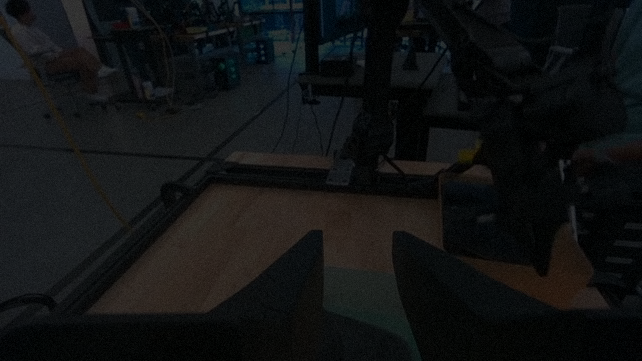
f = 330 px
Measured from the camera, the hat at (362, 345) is 34.3 centimeters away.
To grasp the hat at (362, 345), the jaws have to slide right.
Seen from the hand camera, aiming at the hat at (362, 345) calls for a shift down.
